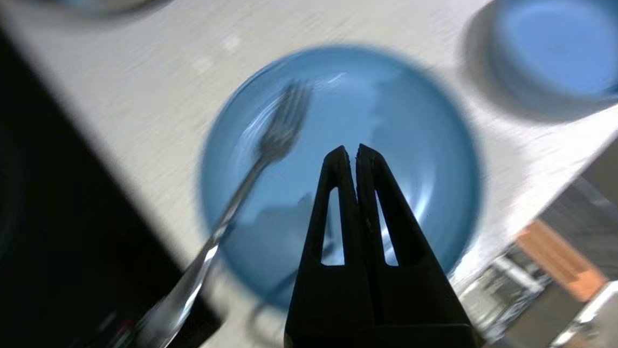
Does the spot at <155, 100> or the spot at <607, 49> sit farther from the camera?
My answer is the spot at <155, 100>.
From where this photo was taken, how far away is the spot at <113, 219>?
It's roughly 29.0 cm from the lens.
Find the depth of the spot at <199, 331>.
Roughly 26.2 cm from the viewpoint.
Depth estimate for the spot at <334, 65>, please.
Close to 27.7 cm.
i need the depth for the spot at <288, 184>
The depth is 27.1 cm.
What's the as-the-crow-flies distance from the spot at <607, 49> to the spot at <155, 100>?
I'd say 35.7 cm.
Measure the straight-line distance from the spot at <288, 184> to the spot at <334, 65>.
Around 10.2 cm.
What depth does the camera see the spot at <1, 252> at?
Its depth is about 29.8 cm.
